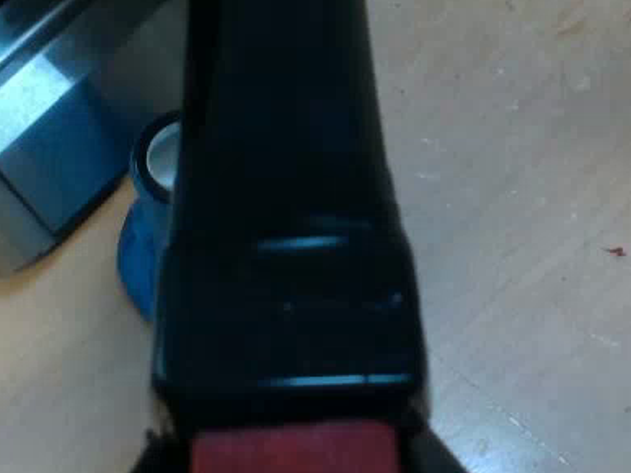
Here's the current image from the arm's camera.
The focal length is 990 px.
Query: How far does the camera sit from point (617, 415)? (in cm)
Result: I'd estimate 26.3 cm.
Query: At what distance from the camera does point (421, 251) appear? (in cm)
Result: 27.9 cm, roughly.
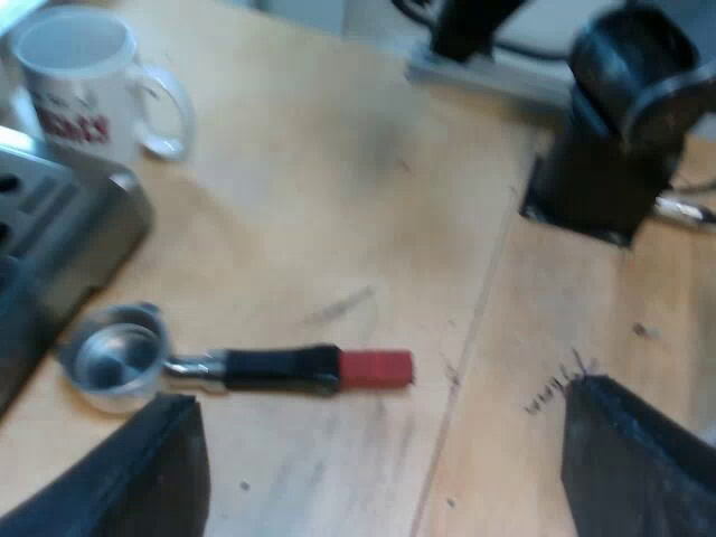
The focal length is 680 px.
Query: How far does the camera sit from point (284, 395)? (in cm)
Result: I'd estimate 43.1 cm.
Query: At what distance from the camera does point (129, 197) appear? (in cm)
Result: 45.5 cm, roughly.
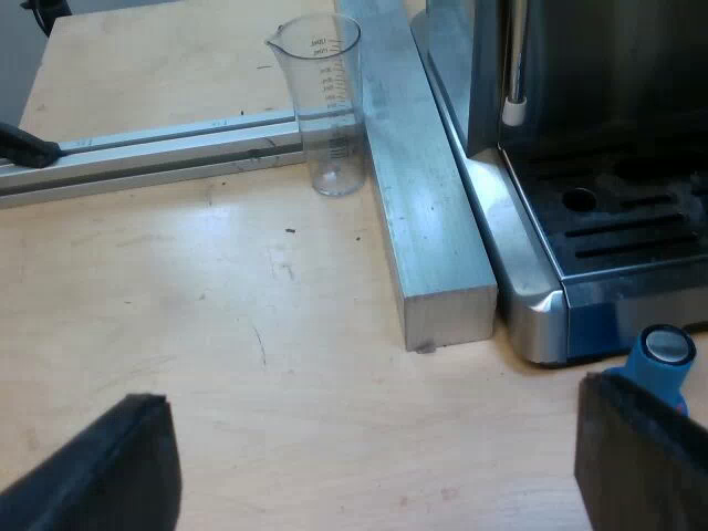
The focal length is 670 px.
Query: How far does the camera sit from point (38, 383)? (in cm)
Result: I'd estimate 39.7 cm.
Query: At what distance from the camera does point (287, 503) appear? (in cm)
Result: 33.9 cm, roughly.
